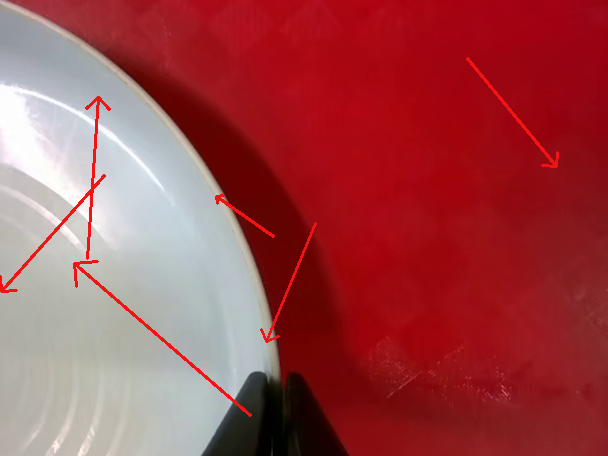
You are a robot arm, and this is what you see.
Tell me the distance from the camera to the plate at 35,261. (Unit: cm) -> 10.7cm
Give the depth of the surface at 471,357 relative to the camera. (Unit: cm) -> 11.0cm
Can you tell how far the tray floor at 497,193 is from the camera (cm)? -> 10.8cm
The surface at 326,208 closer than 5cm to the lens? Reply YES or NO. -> NO
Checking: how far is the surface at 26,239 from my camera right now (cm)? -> 10.7cm
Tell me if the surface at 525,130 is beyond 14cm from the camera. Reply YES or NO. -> NO
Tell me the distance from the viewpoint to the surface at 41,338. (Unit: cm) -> 10.8cm
